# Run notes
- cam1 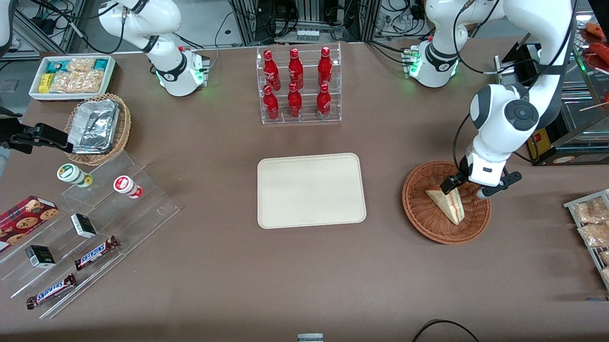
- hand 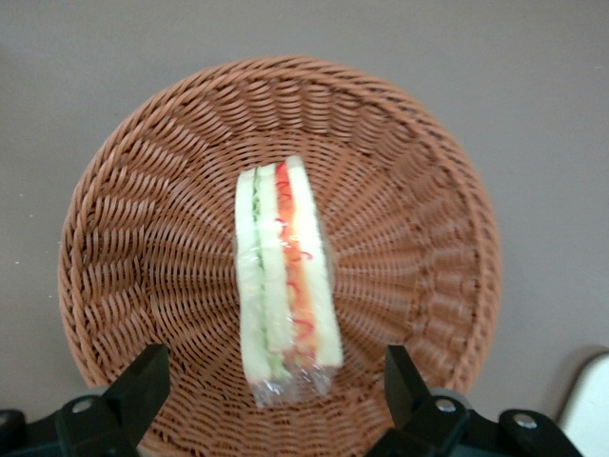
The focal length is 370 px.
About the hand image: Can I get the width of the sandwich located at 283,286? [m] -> It's about 0.05 m across.
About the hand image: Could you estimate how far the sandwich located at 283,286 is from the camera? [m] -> It's 0.18 m away.
